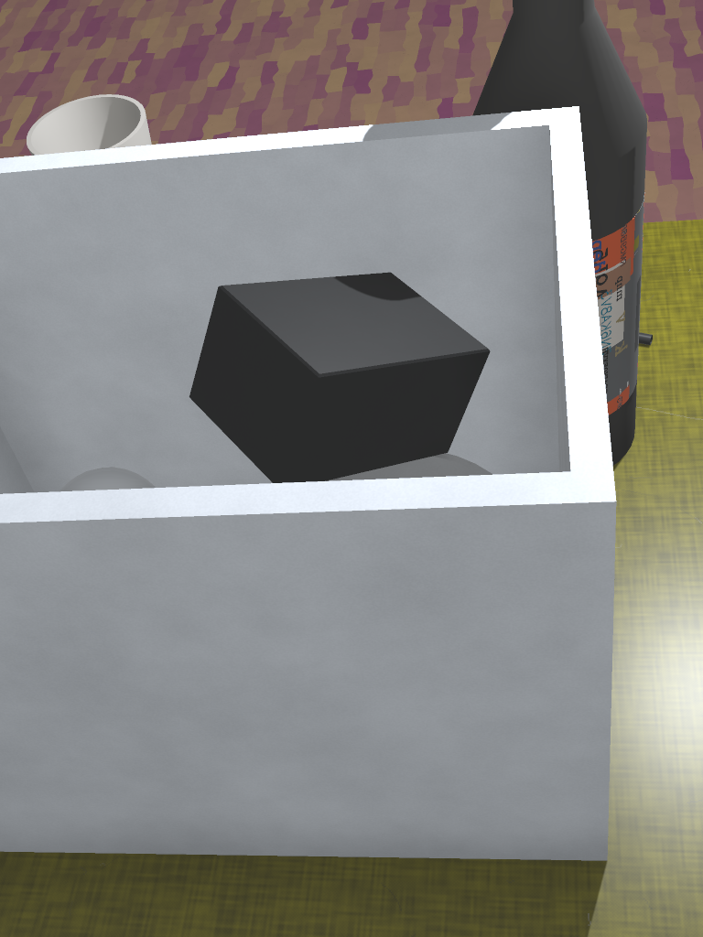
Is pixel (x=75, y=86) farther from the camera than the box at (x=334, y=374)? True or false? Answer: True.
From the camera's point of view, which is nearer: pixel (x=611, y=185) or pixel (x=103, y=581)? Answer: Pixel (x=103, y=581).
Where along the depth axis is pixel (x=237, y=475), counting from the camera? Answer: 59.8 centimetres.
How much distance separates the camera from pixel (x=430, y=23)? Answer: 277.2 centimetres.
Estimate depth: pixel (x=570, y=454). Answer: 32.2 centimetres.
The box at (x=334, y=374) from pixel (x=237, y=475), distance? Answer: 22.4 centimetres.
